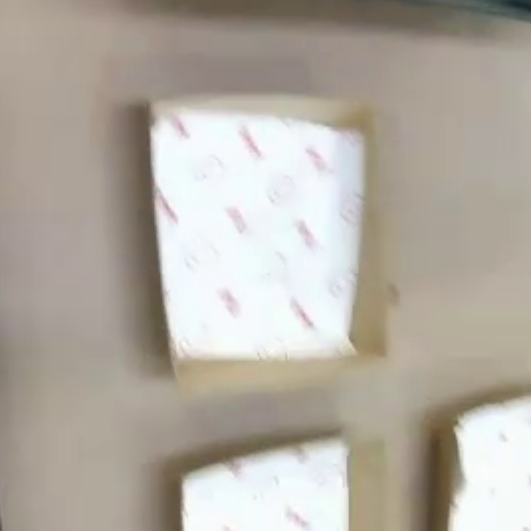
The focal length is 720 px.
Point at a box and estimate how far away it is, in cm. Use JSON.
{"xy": [260, 246], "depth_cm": 39.6}
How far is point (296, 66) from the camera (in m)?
0.394
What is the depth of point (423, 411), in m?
0.463
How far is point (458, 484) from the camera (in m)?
0.446
